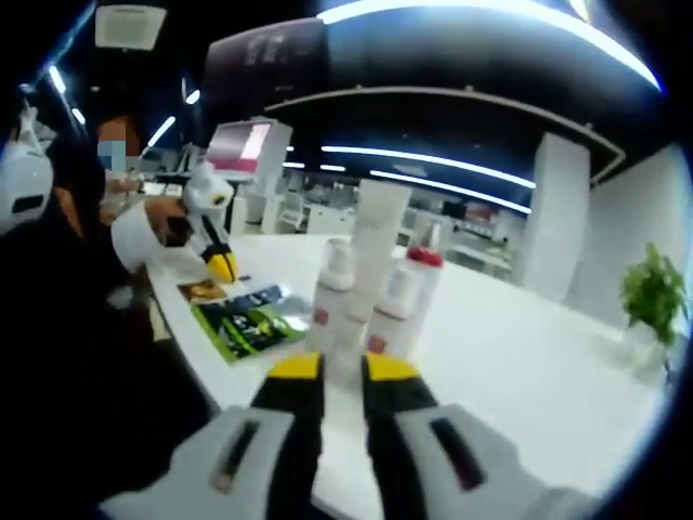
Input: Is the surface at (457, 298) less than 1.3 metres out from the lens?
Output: Yes.
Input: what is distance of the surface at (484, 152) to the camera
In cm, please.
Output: About 326.8 centimetres.
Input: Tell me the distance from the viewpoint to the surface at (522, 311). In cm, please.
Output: About 51.0 centimetres.
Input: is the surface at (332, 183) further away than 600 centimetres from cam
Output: No.
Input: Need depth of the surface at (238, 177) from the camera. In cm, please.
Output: About 67.2 centimetres.
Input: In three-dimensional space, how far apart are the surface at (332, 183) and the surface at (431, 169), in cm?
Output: About 225.6 centimetres.
